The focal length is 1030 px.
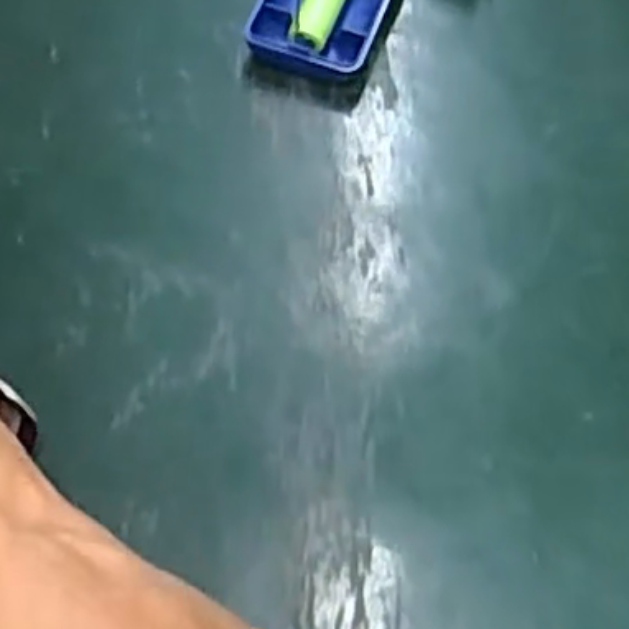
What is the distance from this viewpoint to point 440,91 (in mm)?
363

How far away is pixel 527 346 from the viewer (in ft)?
1.093

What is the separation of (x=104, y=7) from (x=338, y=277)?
144 millimetres

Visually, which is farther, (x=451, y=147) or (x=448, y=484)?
(x=451, y=147)

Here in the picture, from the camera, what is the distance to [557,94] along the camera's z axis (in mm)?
367

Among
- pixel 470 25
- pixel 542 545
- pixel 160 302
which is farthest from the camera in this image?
pixel 470 25

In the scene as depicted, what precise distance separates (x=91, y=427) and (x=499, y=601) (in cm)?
12.8

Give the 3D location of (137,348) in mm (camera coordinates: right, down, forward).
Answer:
(-55, 10, 329)

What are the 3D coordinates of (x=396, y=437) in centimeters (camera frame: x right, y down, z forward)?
(2.5, 3.6, 31.8)

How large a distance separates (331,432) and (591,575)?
0.084 metres

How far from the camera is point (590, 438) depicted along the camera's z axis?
32.0 centimetres

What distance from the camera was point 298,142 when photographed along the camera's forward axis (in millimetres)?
358

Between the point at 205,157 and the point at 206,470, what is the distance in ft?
0.360

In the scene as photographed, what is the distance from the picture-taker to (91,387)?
322 mm

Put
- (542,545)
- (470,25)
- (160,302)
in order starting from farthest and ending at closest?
(470,25)
(160,302)
(542,545)

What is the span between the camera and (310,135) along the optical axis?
1.180 feet

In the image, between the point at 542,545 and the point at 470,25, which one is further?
the point at 470,25

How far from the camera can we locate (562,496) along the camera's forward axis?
31.0 centimetres

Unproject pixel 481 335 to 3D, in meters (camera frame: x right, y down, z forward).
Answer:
(0.054, 0.006, 0.333)

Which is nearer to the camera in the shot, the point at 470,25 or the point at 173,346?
the point at 173,346

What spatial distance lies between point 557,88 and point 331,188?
0.311ft

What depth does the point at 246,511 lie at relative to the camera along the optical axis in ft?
1.018

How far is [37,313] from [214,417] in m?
0.066
